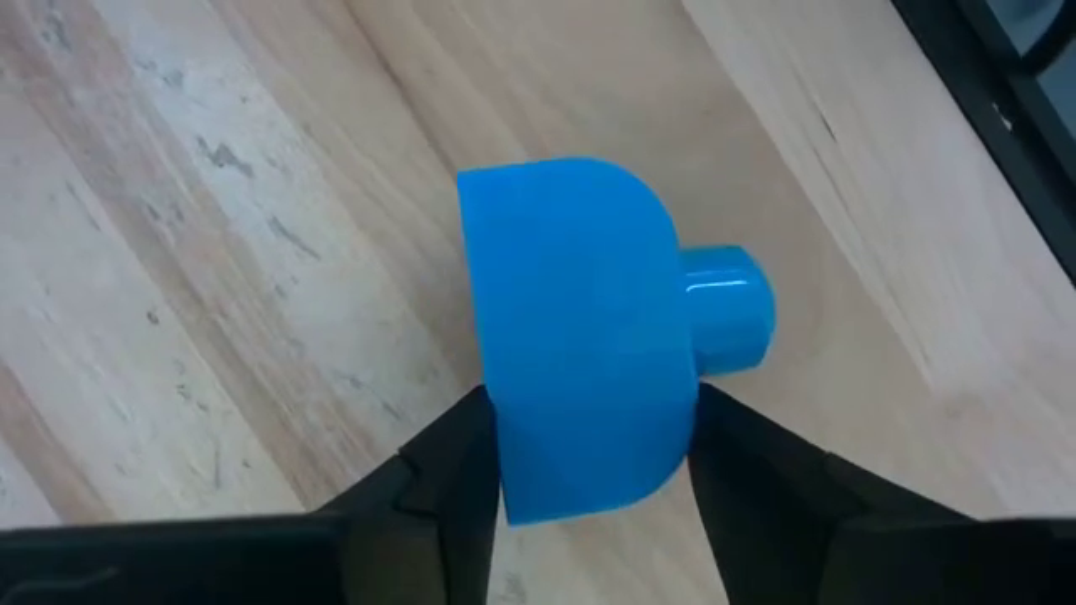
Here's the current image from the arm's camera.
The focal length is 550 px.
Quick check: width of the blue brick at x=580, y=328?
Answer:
Roughly 0.056 m
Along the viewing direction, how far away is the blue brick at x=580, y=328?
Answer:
Roughly 0.094 m
